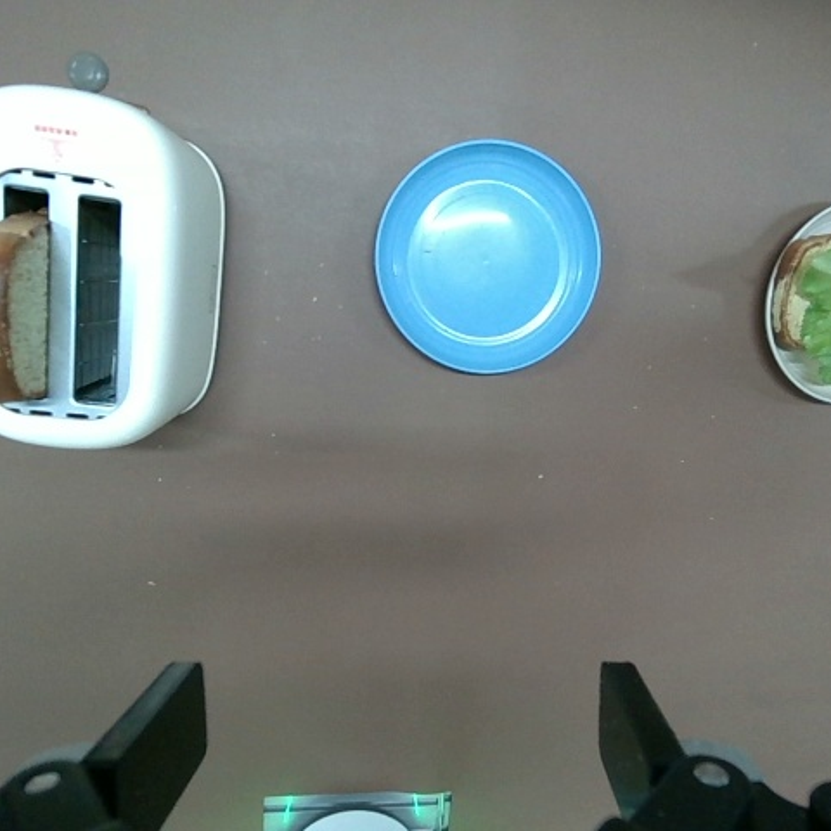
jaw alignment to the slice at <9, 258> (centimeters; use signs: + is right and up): -22.8, 13.3
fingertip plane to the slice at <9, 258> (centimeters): 20.8
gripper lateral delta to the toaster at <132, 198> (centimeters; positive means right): -18.4
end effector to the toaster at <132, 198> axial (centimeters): 26.1
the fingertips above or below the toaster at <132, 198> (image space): below
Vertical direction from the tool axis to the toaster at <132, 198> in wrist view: up
